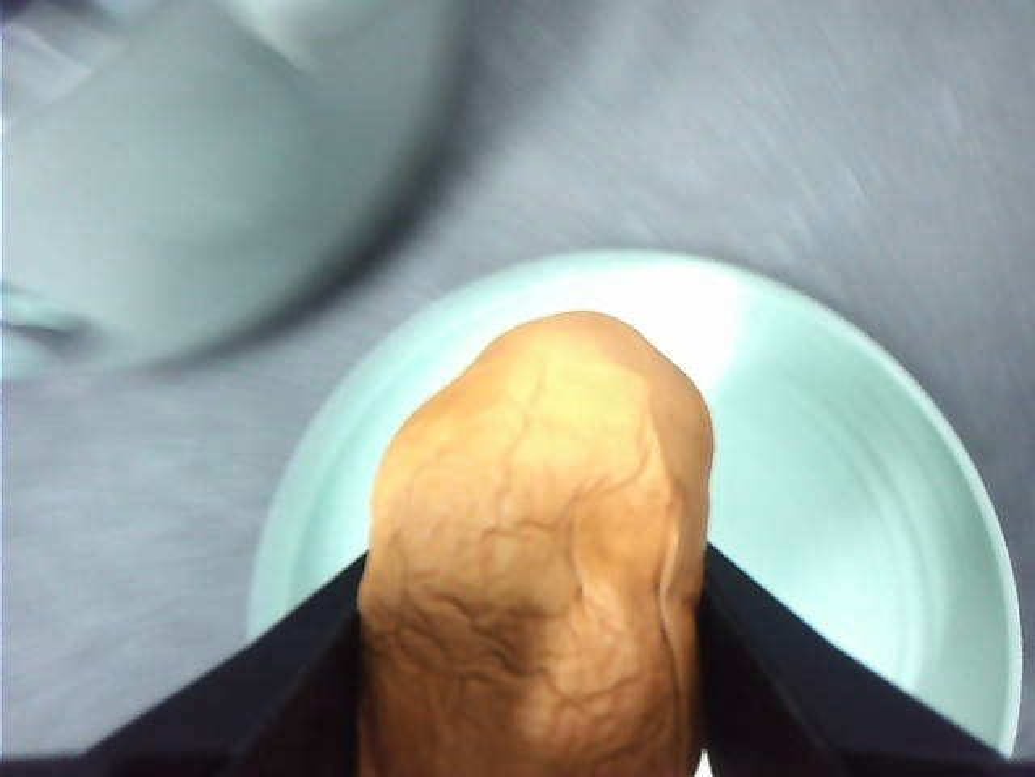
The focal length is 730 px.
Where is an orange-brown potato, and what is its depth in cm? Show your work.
Pixel: (529, 591)
Endpoints: (371, 544), (704, 544)
Size in the image = 704 - 371 = 333 px
True size ≈ 4.4 cm
Depth = focal length · true size / size in the image = 730 · 4.4 / 333 = 9.6 cm
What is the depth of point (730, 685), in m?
0.093
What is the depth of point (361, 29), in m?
0.195
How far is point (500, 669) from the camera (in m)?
0.087
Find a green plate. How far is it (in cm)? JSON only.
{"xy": [849, 501], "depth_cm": 21.3}
